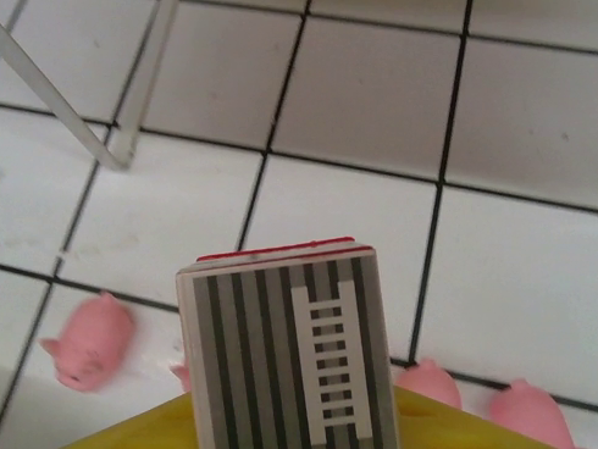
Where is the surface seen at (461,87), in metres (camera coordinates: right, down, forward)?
(0.096, -0.081, 0.288)

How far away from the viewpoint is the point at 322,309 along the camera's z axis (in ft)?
0.231

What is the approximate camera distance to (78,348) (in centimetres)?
22.7

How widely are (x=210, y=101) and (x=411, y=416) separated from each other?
0.255 m

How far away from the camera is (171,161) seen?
0.286 metres

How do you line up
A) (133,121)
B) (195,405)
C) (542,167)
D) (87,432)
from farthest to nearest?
(133,121)
(542,167)
(87,432)
(195,405)

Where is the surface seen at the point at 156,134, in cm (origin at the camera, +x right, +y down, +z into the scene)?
(-8.7, -5.4, 29.2)

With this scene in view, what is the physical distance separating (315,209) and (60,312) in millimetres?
152

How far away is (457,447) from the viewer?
69mm

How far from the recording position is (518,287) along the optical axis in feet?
0.812

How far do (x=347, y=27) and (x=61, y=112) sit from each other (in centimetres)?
17.9

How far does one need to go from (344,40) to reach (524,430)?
0.236m

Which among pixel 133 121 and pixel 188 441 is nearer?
pixel 188 441

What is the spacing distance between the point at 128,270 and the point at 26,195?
0.084 meters

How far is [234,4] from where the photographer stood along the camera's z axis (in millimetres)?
320

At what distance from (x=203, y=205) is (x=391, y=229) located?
0.348 feet

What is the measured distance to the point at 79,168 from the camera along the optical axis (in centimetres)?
28.9

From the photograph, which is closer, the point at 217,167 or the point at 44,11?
the point at 217,167

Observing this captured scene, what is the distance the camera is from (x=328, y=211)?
10.57 inches

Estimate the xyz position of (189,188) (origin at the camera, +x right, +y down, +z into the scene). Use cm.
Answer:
(-6.3, -2.1, 27.9)

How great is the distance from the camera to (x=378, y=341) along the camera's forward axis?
0.071 m

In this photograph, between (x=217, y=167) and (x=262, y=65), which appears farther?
(x=262, y=65)

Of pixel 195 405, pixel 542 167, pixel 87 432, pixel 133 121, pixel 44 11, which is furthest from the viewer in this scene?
pixel 44 11
